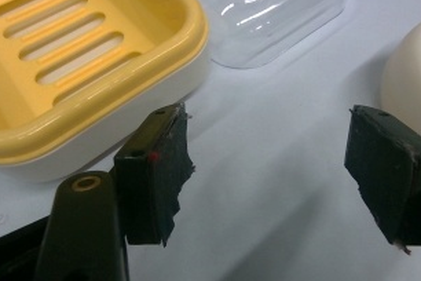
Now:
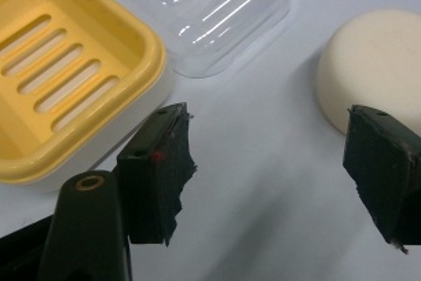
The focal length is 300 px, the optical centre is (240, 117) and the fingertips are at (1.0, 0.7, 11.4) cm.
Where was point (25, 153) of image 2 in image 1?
[13, 126]
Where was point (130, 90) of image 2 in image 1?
[152, 69]
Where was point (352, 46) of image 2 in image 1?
out of view
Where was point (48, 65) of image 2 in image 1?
[61, 32]
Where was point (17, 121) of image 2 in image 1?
[12, 91]
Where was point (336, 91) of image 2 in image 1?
[418, 93]
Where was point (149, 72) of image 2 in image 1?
[182, 50]
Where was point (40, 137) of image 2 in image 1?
[37, 111]
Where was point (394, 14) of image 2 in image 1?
out of view
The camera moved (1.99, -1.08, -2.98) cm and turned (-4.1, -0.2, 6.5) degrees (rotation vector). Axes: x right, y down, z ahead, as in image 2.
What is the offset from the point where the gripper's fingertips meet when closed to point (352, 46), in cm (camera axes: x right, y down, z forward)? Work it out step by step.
In image 1: out of view, so can't triangulate
Depth by eye ≈ 13.7 cm
Right of the camera = (x - centre x) · depth / focal length = (352 - 240) · 13.7 / 300 = 5.1 cm
Down from the camera = (y - centre y) · depth / focal length = (46 - 117) · 13.7 / 300 = -3.2 cm
Offset = (right, down, depth) - fingertips = (5.1, -3.2, 13.7) - (1.0, 0.7, 11.4) = (4.1, -3.9, 2.3) cm
Between the fingers? no
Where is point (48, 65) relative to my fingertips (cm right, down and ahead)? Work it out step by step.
In image 1: (61, 32)
Lens distortion: small
With the camera's turn undone = (61, 32) rotated by (4.1, 0.2, -6.5) degrees = (49, 30)
Parallax in y = 30 - 65 = -35 px
Pixels from centre = 30 - 117 = -87 px
Depth = (focal length · move down - pixels from centre · move ahead) / parallax = (300 · (-1.08) - (-87) · (-2.98)) / (-35) = (-324 - 259.26) / (-35) = -583.26 / (-35) = 16.7 cm
Right of the camera = (x - centre x) · depth / focal length = (48 - 240) · 16.7 / 300 = -10.7 cm
Down from the camera = (y - centre y) · depth / focal length = (65 - 117) · 16.7 / 300 = -2.9 cm
Offset = (right, down, depth) - fingertips = (-10.7, -2.9, 16.7) - (1.0, 0.7, 11.4) = (-11.7, -3.6, 5.3) cm
Between the fingers? no
